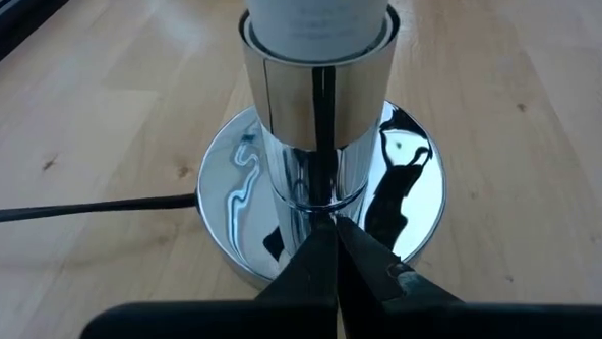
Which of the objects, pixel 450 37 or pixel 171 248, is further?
pixel 450 37

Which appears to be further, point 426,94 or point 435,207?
point 426,94

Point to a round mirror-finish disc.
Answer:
(415, 184)

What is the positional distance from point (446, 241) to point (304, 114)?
7.9 cm

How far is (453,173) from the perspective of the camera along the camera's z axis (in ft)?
0.463

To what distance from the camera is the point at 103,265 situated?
123mm

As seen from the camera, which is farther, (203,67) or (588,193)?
(203,67)

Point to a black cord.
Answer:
(79,209)

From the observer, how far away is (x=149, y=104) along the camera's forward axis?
17.8cm

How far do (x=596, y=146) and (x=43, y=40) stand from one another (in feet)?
1.063

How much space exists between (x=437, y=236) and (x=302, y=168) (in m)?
0.064

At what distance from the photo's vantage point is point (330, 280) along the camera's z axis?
65mm

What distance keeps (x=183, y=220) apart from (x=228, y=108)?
0.217 ft

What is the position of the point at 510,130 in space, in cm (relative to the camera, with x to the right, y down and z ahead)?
(10.0, -1.8, 15.4)

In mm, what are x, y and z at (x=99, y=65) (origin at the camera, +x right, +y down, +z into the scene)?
(-123, -63, 202)

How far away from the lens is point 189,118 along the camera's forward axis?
0.555 feet

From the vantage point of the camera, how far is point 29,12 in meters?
0.247

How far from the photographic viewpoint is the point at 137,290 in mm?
116

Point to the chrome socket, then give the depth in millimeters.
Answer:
[318, 103], 77 millimeters

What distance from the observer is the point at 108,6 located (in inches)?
9.68
